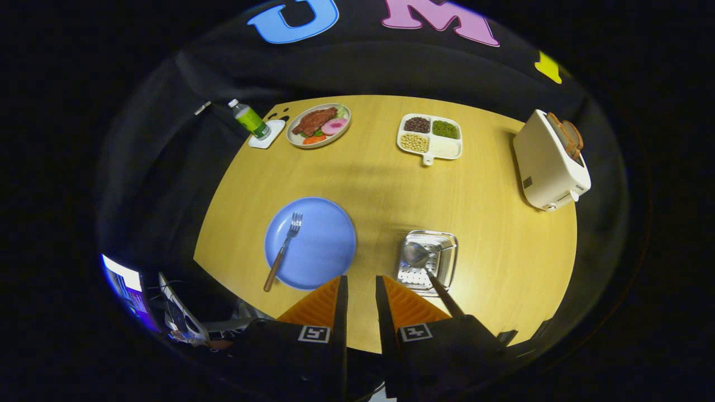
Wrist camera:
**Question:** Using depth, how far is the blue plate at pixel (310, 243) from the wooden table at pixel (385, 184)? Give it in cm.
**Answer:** roughly 21.2 centimetres

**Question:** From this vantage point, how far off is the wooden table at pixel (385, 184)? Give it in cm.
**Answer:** roughly 38.3 centimetres

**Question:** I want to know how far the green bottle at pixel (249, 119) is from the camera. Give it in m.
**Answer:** roughly 0.446 metres

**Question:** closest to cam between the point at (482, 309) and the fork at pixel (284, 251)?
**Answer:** the point at (482, 309)

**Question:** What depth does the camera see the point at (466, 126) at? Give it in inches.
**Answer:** roughly 15.9 inches

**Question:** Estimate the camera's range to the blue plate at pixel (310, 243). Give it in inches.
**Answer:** roughly 14.1 inches

